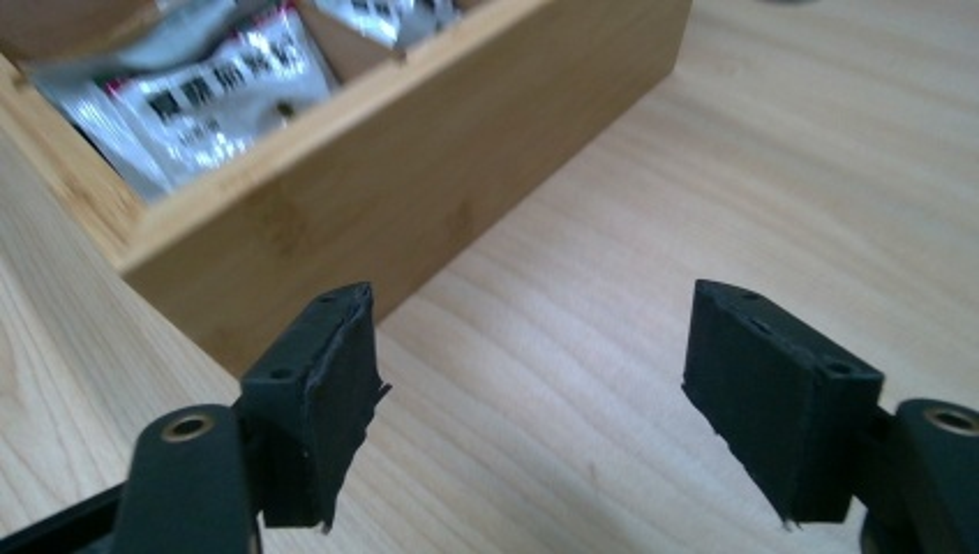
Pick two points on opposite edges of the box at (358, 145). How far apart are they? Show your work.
True span ≈ 8.5 cm
Opposite edges: (340, 32), (386, 312)
Span in the image = √((386 - 340)² + (312 - 32)²) = 284 px
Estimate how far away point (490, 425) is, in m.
0.15
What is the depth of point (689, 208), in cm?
19.1
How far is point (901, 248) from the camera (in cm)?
17.6
